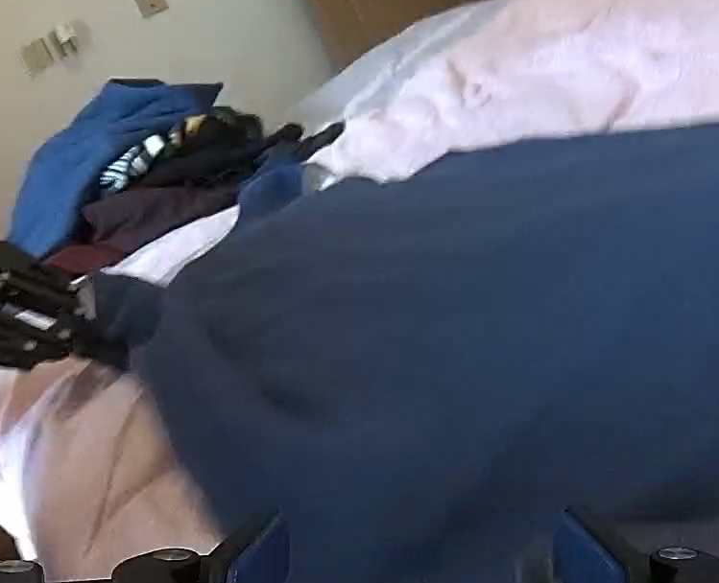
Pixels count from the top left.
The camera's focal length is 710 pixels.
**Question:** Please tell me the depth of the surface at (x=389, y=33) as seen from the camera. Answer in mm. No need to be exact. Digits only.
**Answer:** 2192

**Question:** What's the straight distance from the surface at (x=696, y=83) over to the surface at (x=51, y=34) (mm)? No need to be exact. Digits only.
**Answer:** 1628

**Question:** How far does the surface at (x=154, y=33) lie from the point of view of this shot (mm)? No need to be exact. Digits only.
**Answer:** 1843

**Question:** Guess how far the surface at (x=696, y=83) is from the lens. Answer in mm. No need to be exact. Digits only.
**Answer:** 595

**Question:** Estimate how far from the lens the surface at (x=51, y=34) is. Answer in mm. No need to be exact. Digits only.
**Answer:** 1675

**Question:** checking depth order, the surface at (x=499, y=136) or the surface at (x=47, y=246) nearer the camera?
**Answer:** surface at (x=499, y=136)

